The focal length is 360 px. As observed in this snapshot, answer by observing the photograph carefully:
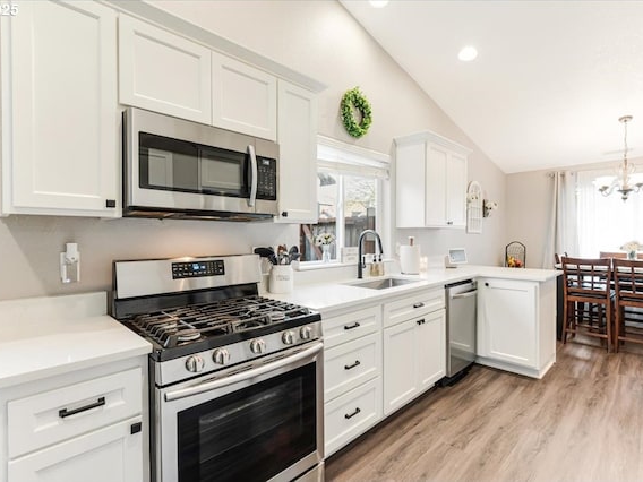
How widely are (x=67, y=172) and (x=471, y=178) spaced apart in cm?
481

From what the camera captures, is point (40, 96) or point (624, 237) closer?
point (40, 96)

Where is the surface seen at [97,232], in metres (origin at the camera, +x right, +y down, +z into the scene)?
(-1.06, -0.04, 1.73)

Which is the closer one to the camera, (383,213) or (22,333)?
(22,333)

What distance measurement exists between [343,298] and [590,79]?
3.61m

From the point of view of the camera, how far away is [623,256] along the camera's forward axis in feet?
16.4

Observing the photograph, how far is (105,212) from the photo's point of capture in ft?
4.87

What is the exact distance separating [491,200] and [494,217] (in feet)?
1.00

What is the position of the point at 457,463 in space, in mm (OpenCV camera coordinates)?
(778, 1266, 2024)

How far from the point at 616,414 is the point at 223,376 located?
112 inches

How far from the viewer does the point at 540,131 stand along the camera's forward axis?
4675 mm

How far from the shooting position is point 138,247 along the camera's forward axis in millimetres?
1859

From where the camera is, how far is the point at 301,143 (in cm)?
224

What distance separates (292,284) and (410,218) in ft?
5.44

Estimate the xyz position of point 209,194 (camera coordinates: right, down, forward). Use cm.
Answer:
(-54, -23, 174)

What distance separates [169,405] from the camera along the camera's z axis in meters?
1.25

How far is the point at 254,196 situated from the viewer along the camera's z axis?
1880mm

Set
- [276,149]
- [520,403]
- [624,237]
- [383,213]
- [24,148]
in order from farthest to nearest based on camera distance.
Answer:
1. [624,237]
2. [383,213]
3. [520,403]
4. [276,149]
5. [24,148]

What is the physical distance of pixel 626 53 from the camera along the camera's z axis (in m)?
3.24

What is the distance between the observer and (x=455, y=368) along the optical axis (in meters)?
3.04

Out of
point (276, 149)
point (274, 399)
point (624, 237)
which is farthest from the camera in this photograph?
point (624, 237)

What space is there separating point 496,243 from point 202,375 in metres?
5.60
